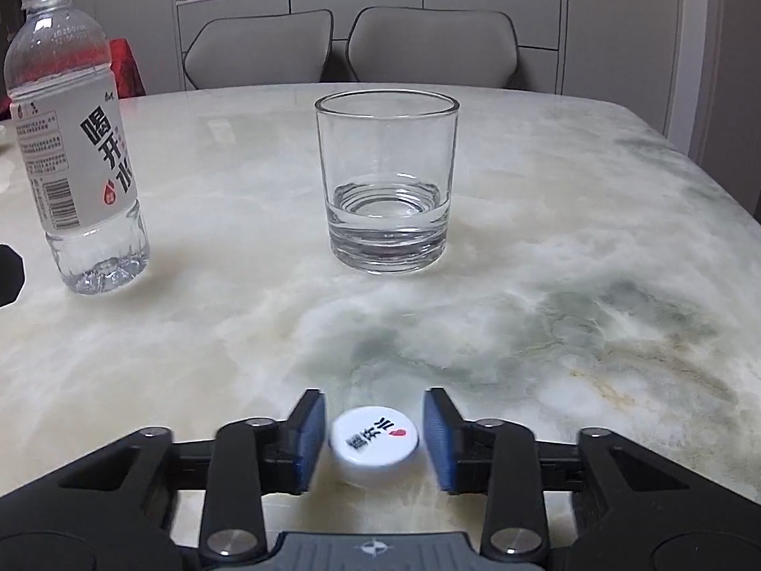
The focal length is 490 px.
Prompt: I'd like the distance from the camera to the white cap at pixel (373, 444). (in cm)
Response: Around 13.3 cm.

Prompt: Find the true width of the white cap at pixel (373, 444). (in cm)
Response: I'd say 2.5 cm.

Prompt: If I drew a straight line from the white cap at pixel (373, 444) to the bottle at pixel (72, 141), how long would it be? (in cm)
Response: Close to 19.4 cm.

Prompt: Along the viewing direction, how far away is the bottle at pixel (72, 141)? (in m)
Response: That's 0.194 m.

